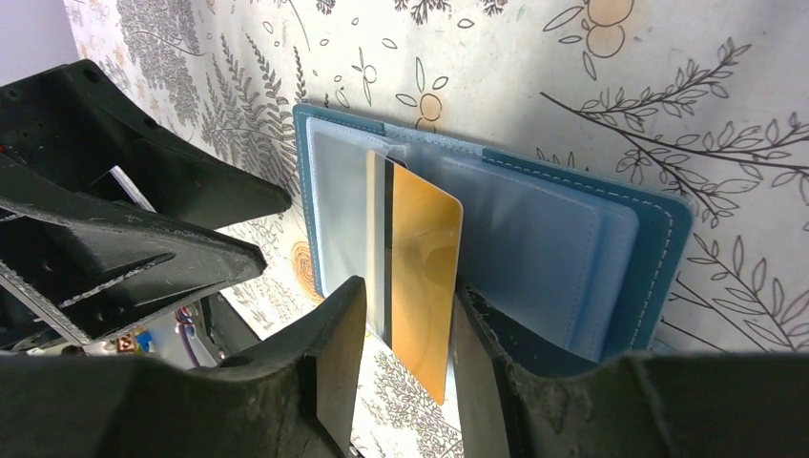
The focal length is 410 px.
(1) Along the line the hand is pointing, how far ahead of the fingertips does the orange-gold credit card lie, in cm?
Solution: 1.1 centimetres
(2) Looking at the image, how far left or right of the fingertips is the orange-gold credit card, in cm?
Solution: right 0.3 centimetres
